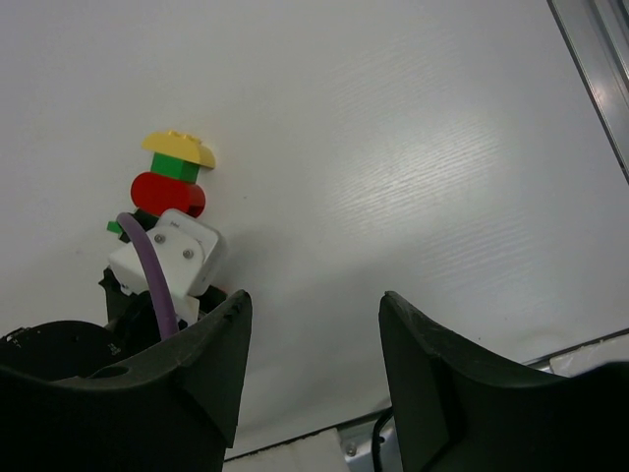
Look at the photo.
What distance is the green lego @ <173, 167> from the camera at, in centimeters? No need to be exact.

35

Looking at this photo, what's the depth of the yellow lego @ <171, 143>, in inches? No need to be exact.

14

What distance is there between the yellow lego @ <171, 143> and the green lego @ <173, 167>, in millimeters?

22

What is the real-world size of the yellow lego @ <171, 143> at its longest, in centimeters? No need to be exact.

6

